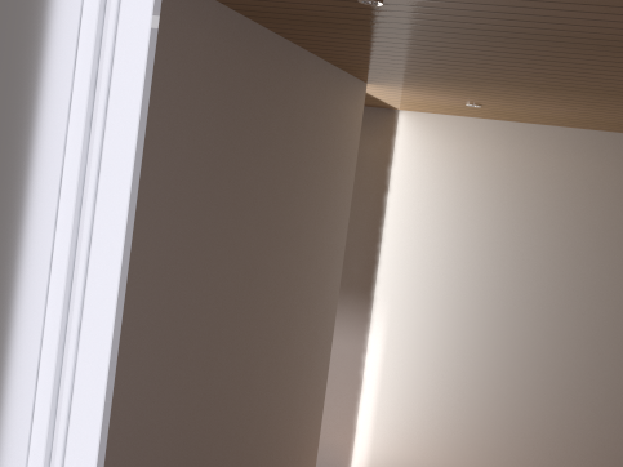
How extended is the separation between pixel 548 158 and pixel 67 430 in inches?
254

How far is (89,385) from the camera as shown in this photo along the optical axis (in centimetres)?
186

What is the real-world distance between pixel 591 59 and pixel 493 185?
291cm

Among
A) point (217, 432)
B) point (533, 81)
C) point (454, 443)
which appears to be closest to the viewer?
point (217, 432)

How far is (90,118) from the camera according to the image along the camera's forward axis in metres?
1.87

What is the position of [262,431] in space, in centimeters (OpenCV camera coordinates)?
(-27, 109, 626)

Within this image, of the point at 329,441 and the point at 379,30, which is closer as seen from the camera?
the point at 379,30

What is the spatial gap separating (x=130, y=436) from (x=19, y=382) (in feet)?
10.2

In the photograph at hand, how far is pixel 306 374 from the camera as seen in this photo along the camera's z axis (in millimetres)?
6800

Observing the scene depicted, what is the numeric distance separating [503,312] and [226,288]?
9.82 feet

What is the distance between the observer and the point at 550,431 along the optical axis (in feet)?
25.7

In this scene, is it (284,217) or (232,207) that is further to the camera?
(284,217)

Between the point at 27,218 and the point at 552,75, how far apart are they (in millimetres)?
4332

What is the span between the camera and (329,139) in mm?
6668

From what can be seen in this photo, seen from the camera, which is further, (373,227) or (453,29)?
(373,227)

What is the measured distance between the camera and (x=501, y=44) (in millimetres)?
5154

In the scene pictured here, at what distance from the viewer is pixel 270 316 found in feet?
20.2

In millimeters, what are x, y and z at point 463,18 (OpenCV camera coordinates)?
(625, -878, 4706)

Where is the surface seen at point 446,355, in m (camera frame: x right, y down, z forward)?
(0.97, 0.87, 8.14)

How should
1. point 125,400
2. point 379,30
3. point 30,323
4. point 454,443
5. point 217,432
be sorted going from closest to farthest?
point 30,323, point 125,400, point 379,30, point 217,432, point 454,443

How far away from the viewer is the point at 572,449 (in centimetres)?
779

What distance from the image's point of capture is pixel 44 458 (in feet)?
6.09

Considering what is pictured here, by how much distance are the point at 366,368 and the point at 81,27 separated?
262 inches
